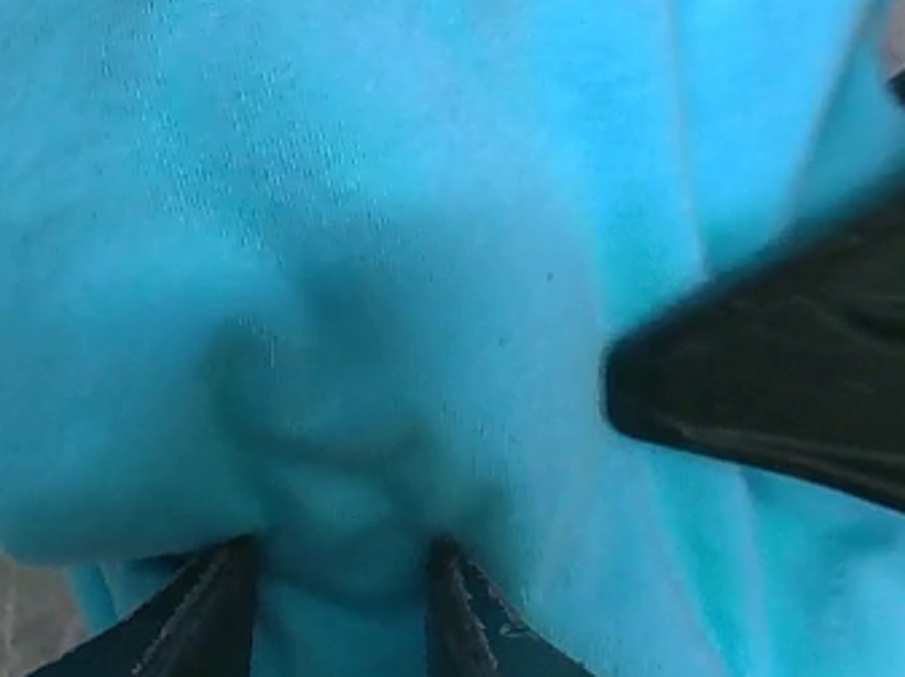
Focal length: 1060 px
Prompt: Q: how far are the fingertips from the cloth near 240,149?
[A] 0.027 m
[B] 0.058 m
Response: [B] 0.058 m

